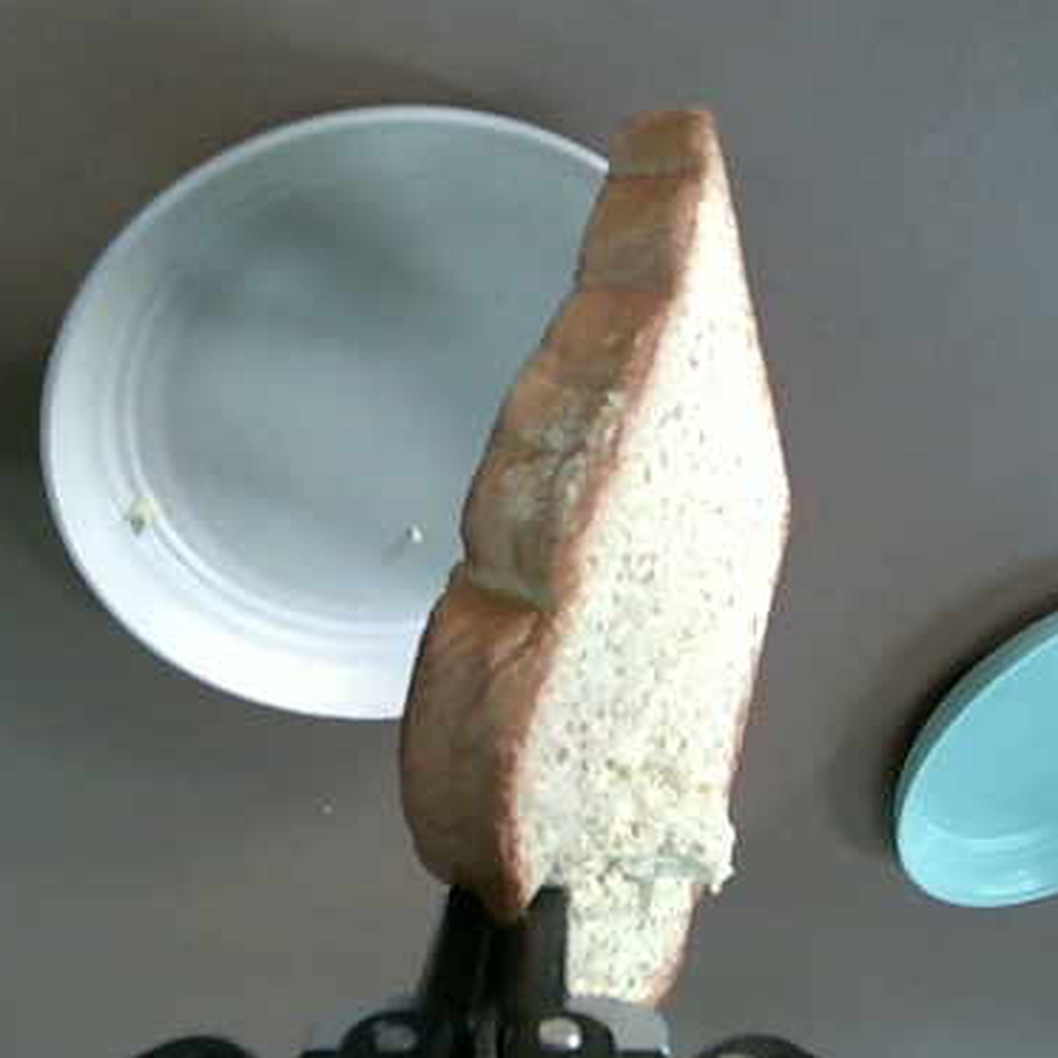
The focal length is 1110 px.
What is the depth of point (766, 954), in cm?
57.0
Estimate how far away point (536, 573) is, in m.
0.14
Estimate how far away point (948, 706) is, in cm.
47.5
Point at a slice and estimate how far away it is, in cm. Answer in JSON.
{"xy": [618, 573], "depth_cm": 15.2}
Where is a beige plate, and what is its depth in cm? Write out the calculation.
Location: (223, 439)
Endpoints: (173, 663), (392, 110)
Size in pixels = √((392 − 173)² + (663 − 110)²) = 595 px
True size ≈ 17.3 cm
Distance from the camera = focal length × true size ÷ size in pixels = 1110 × 17.3 ÷ 595 = 32.3 cm
